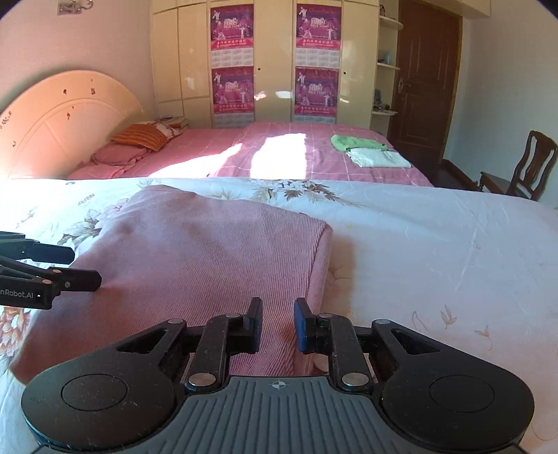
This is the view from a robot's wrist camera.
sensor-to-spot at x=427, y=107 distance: 2.31 m
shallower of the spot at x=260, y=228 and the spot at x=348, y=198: the spot at x=260, y=228
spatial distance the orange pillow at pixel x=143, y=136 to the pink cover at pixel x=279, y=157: 0.98 m
